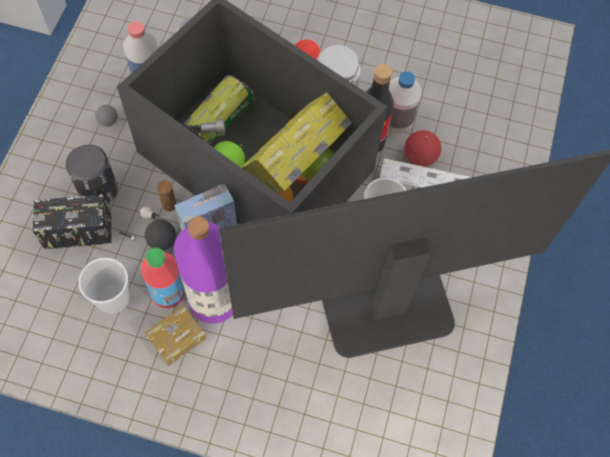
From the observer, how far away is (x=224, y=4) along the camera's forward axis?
4.818 ft

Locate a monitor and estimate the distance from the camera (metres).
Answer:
(399,250), 1.206 metres

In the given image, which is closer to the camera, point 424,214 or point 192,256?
point 424,214

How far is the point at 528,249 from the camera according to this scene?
1.379 metres

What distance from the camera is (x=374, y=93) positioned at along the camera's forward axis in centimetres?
144.4

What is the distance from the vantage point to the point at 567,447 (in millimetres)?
2196

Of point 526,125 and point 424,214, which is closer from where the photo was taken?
point 424,214

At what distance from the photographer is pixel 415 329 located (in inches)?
56.60

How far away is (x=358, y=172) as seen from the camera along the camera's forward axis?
4.908 feet

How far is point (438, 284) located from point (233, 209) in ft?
1.302

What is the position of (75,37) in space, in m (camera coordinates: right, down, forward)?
(-0.476, -0.397, 1.699)

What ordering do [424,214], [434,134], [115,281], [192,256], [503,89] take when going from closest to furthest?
[424,214]
[192,256]
[115,281]
[434,134]
[503,89]

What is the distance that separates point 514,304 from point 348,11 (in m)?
0.717

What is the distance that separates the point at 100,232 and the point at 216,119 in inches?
11.43

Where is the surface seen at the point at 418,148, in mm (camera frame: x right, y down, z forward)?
(214, -151, 1537)

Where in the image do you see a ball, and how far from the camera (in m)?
(106, 115), 1.574 m

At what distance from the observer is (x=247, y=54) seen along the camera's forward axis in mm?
1544

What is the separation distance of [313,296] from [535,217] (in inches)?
14.63

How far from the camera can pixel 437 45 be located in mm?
1715
